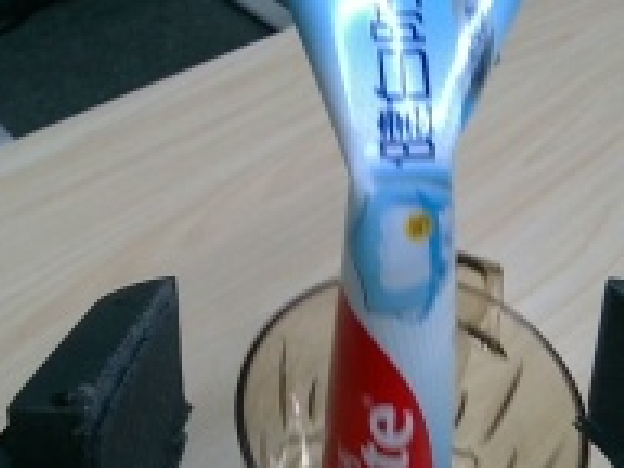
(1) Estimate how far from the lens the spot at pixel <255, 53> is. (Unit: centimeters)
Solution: approx. 43.7 cm
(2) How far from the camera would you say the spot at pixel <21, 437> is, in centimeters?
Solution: approx. 6.6 cm
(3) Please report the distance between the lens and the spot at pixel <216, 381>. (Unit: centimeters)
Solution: approx. 27.1 cm
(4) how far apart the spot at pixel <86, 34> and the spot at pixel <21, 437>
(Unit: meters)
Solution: approx. 1.824 m
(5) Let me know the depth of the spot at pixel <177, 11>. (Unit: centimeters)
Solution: approx. 185.0 cm
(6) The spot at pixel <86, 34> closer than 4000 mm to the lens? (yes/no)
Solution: yes
